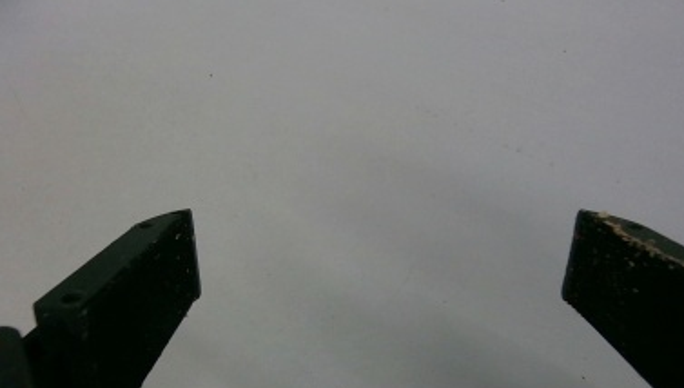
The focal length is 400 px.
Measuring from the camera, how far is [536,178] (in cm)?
16.5

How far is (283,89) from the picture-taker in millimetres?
204

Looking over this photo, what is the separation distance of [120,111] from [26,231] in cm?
7.3

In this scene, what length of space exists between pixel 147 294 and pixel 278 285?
6.9 cm

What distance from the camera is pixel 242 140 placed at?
18.2 centimetres

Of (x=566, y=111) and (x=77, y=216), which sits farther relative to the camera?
(x=566, y=111)

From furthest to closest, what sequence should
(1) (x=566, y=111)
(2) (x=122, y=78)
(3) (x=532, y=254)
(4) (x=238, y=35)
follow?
(4) (x=238, y=35) → (2) (x=122, y=78) → (1) (x=566, y=111) → (3) (x=532, y=254)

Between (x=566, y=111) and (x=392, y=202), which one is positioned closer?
(x=392, y=202)

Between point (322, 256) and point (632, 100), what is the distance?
0.173 m

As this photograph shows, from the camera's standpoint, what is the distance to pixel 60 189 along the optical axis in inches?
6.54

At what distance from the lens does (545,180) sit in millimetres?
164

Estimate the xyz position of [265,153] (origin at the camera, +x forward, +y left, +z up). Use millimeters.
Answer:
(177, 34, 18)

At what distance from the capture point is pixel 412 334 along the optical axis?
12.6 cm

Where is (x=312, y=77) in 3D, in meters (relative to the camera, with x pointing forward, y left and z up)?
(0.210, 0.016, 0.062)

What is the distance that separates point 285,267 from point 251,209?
0.100ft

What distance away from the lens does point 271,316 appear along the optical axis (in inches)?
5.13

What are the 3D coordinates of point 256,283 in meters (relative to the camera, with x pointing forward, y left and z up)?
(0.138, 0.030, -0.032)

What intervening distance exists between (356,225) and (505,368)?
0.069 metres

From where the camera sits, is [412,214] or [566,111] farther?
[566,111]

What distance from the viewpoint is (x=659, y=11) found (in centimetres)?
24.4

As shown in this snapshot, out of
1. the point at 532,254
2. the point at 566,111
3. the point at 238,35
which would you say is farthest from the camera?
the point at 238,35

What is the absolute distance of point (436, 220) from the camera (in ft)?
0.501

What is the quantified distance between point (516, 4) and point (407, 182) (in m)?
0.171
